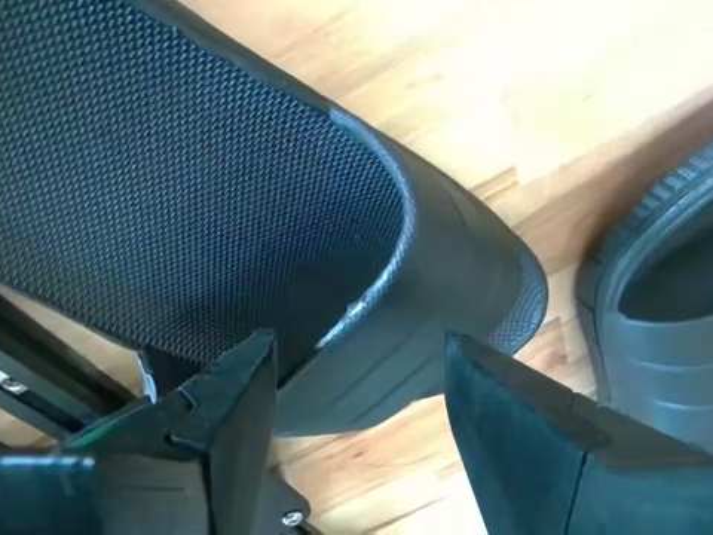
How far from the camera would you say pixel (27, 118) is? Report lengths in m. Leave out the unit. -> 0.106
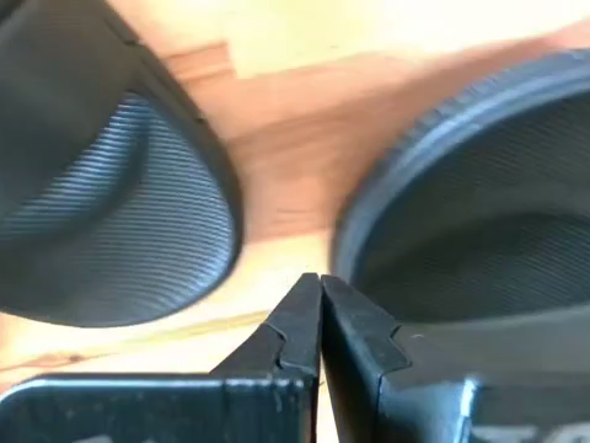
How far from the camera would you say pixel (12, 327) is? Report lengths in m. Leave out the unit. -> 0.160
